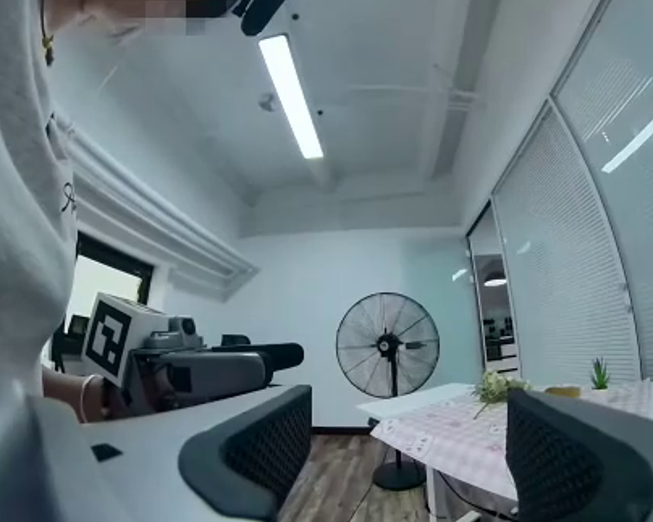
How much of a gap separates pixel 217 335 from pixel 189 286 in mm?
716

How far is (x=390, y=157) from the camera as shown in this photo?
3.203 metres

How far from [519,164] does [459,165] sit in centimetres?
152.0

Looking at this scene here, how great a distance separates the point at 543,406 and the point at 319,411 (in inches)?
120.19

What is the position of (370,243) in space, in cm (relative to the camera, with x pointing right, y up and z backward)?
(55.6, 22.9, -308.6)

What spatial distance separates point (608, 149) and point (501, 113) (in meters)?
1.269

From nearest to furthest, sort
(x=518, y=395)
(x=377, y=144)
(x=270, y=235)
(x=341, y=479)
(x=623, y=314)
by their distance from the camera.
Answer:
(x=518, y=395)
(x=623, y=314)
(x=341, y=479)
(x=377, y=144)
(x=270, y=235)

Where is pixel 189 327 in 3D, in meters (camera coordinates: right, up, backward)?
(-0.143, -0.065, -0.247)

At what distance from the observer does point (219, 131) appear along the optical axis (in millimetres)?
2821

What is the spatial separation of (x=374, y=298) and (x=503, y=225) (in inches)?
52.13

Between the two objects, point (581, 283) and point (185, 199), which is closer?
point (581, 283)

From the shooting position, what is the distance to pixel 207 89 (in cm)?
230.9

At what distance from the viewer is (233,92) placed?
235.3 cm

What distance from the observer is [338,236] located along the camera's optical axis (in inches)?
127.41

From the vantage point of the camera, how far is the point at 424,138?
106.62 inches

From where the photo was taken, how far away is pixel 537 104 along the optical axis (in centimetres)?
104.7

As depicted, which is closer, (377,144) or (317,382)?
(317,382)

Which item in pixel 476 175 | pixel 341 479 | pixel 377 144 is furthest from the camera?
pixel 377 144

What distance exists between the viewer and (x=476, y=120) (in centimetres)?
212.5

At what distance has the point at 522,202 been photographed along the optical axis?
141.8 centimetres

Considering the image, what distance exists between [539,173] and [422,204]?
196.8 centimetres

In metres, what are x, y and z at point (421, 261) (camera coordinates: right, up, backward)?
(1.142, 0.003, -2.825)

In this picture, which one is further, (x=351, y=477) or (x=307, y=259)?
(x=307, y=259)
